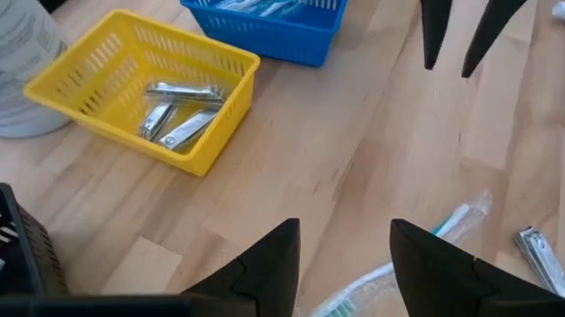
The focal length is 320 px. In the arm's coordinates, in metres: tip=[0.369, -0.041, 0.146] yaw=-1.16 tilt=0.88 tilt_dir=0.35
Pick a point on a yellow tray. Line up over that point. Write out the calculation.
Yellow tray: at (134, 52)
Spot straight below the gripper: (317, 307)
Offset right in the image ≈ -0.186 m
Offset up in the image ≈ 0.229 m
Image right, in the arm's axes = (cos(yaw), sin(yaw)) = (cos(-1.16), sin(-1.16)) = (0.399, -0.917)
Image up, in the arm's axes = (-sin(yaw), cos(yaw)) = (0.917, 0.399)
Move = offset right × image right + offset up × image up = -0.186 × (0.399, -0.917) + 0.229 × (0.917, 0.399) = (0.136, 0.262) m
Goal = tip + move = (0.369, -0.041) + (0.136, 0.262) = (0.505, 0.221) m
Length of the move = √(0.136² + 0.262²) = 0.295 m
Lined up to begin with (within 0.02 m)? 0.295 ≥ 0.02, so no
